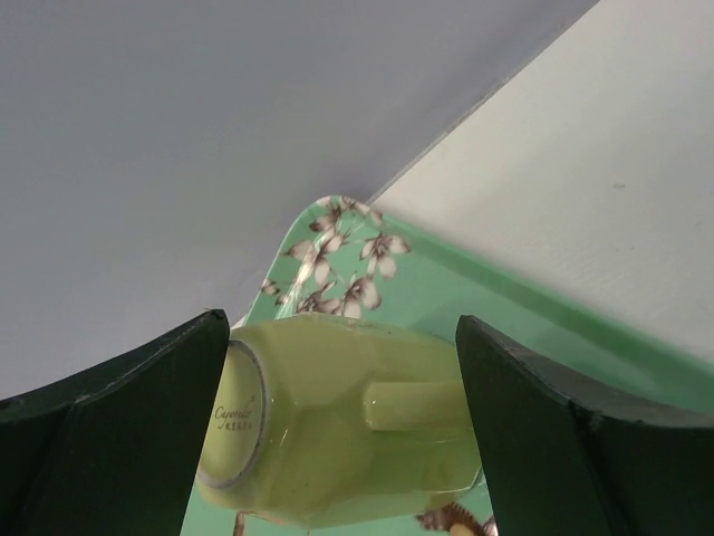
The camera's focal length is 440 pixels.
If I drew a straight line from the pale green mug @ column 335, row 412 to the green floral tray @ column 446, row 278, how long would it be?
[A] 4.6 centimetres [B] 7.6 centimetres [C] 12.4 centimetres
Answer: C
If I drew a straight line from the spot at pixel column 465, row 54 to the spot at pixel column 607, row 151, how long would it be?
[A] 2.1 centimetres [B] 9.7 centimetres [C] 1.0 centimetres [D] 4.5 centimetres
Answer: B
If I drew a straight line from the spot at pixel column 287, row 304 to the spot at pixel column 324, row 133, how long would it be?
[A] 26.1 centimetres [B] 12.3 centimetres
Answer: B
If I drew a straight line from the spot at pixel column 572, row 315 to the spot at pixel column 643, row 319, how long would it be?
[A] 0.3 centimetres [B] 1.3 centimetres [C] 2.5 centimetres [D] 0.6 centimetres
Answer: C
